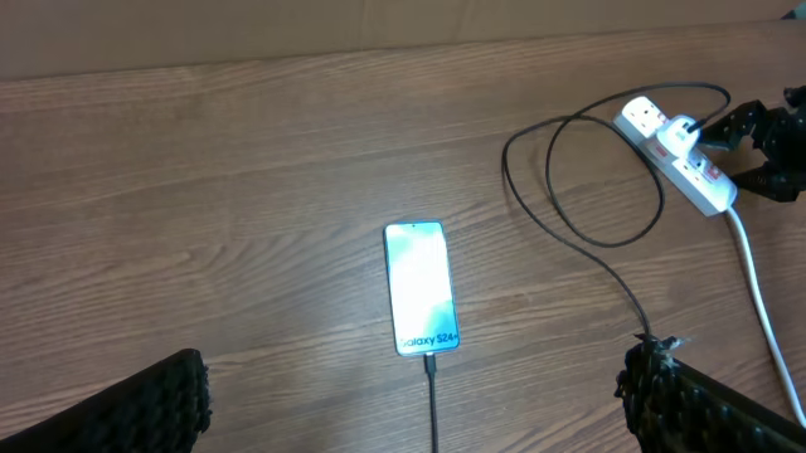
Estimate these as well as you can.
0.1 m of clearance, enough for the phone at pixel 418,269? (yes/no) Yes
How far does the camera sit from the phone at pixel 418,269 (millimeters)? 500 mm
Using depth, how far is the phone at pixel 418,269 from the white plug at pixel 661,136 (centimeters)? 39.2 cm
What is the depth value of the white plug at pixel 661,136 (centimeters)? 56.8 cm
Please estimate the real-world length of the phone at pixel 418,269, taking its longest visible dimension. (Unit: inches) 6.1 in
